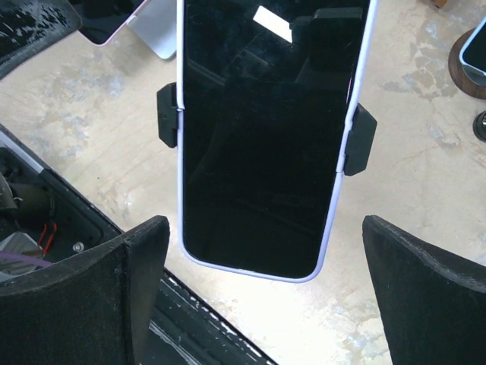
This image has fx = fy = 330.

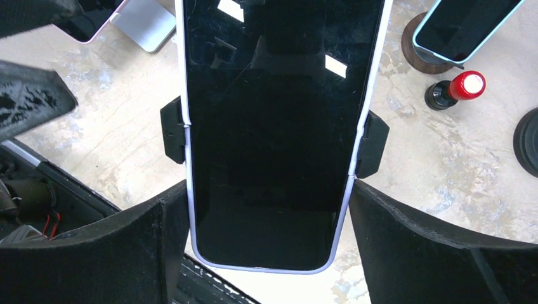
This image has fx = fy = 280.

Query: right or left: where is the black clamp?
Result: left
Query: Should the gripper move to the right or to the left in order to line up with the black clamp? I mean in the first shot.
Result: right
